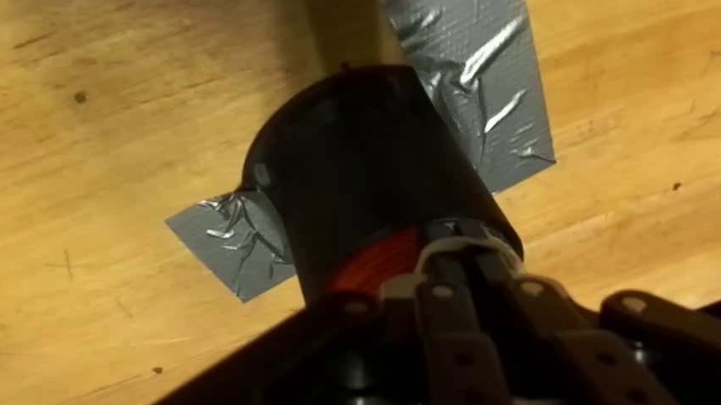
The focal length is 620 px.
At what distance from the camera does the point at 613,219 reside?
0.346 m

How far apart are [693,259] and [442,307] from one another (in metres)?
0.340

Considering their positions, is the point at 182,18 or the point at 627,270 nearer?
the point at 182,18

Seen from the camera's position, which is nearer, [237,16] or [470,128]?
[237,16]

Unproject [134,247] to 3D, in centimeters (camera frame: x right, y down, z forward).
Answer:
(-9.7, 1.9, 26.2)

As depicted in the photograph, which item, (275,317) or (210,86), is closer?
(210,86)

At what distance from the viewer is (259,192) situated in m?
0.255

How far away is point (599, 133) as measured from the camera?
294 mm

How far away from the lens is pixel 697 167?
334 millimetres

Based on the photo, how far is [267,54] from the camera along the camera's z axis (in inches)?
8.47

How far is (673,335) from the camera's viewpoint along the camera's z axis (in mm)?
114

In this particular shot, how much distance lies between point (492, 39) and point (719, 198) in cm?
20.7

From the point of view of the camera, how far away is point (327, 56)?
0.223m

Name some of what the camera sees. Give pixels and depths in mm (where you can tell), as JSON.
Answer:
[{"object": "dark cup", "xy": [365, 166], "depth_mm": 206}, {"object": "pale rubber band", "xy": [463, 242]}]

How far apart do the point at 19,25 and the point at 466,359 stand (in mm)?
168

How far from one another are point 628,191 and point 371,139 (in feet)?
0.600

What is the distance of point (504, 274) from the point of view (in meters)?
0.140

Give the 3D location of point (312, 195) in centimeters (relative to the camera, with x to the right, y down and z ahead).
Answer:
(-1.6, -0.2, 21.0)
